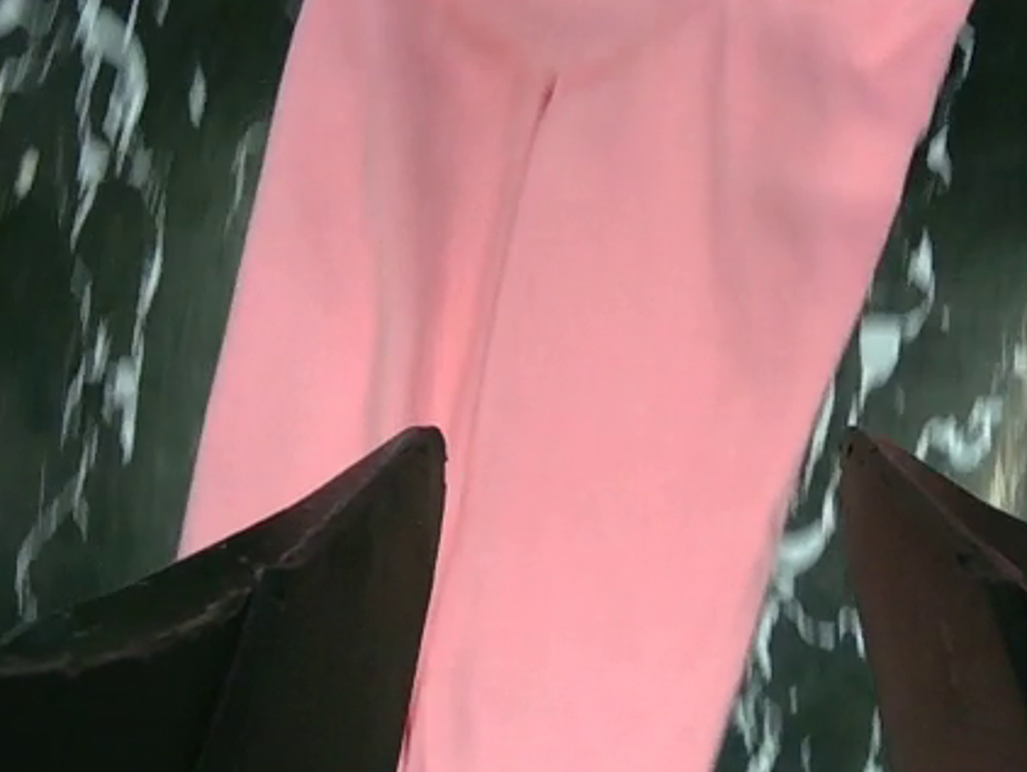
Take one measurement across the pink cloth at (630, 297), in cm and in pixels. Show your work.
Real size ≈ 18.2 cm
Edges: (253, 222), (842, 340)
Apparent size = sqrt((842 - 253)^2 + (340 - 222)^2) = 601 px
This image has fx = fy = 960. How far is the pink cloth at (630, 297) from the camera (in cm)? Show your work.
Depth = focal length * real size / apparent size = 960 * 18.2 / 601 = 29.1 cm
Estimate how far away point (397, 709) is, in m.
0.124
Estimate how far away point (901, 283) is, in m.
0.296
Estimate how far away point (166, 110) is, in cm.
28.6
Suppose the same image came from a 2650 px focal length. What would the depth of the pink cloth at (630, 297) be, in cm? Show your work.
Depth = focal length * real size / apparent size = 2650 * 18.2 / 601 = 80.2 cm
